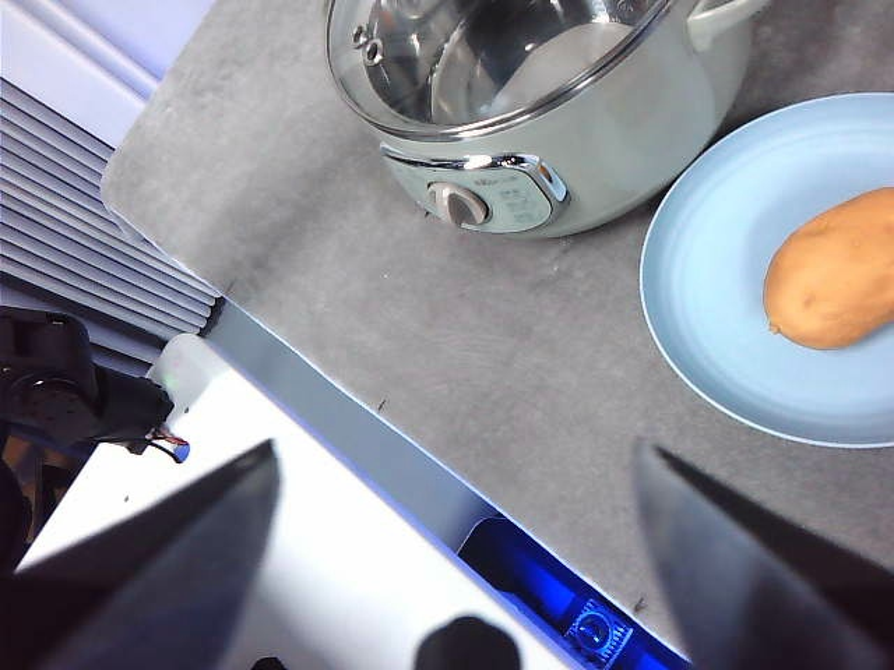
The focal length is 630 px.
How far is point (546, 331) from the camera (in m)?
0.422
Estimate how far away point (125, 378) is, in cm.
54.3
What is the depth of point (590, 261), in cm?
42.4
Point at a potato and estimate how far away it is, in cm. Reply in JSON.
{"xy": [834, 272], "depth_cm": 29.9}
